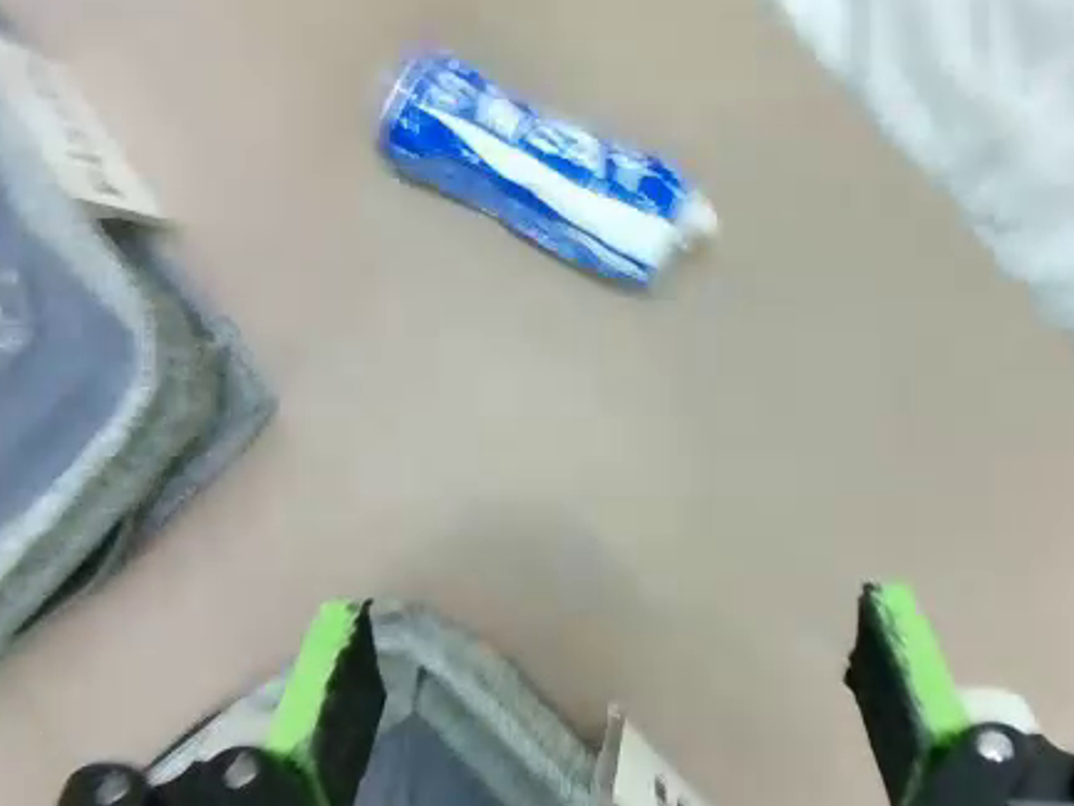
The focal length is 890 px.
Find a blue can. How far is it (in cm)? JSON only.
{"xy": [541, 199], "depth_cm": 35.1}
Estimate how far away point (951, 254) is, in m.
0.418
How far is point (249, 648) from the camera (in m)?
0.335
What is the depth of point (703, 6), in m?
0.427
